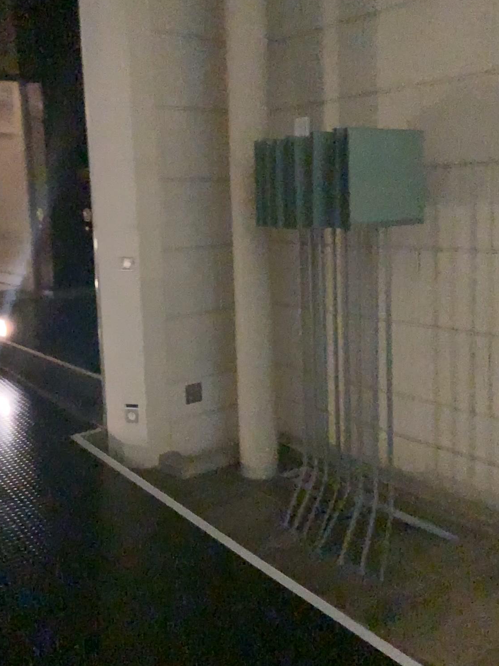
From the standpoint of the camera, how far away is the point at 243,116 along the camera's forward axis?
3.76 m

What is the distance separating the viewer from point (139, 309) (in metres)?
4.07

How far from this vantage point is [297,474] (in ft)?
12.3

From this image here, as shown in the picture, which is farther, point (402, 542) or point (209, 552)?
point (402, 542)

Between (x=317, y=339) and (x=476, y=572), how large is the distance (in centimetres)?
123

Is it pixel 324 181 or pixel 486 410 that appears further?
pixel 486 410

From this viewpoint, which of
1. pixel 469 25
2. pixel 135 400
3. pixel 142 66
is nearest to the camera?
pixel 469 25

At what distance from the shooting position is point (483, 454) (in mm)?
3549

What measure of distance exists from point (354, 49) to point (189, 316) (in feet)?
5.82

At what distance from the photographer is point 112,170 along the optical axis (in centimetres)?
393

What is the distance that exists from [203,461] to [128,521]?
112 cm

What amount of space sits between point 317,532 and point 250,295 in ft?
4.07

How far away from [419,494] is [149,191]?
215 centimetres

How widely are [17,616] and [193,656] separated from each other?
0.67 meters

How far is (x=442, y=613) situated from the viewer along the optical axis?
2.71 meters

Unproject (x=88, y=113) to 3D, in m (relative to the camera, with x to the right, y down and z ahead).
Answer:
(-0.88, -1.19, 3.82)

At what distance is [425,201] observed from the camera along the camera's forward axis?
3502 mm

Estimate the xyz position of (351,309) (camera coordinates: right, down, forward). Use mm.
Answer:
(462, -108, 3253)

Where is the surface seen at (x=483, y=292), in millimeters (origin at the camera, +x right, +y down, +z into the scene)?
(1104, -192, 3402)

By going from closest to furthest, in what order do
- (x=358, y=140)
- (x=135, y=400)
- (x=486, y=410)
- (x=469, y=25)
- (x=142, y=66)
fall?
(x=358, y=140) → (x=469, y=25) → (x=486, y=410) → (x=142, y=66) → (x=135, y=400)

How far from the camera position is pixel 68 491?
3.55m

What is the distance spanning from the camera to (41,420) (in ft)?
14.7
